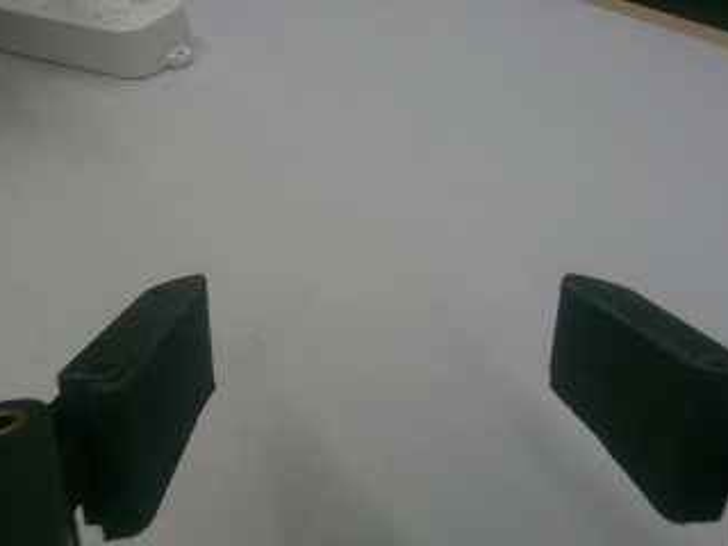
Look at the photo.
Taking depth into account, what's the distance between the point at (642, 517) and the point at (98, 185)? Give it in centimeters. 25.8 centimeters.
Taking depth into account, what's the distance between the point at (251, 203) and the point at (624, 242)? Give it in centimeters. 17.3 centimeters.
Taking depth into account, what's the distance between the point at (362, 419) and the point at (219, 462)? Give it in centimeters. 4.7 centimeters.
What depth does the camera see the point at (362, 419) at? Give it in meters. 0.163 meters.
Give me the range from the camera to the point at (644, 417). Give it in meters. 0.079 meters.
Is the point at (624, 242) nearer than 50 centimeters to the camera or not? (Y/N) Y.
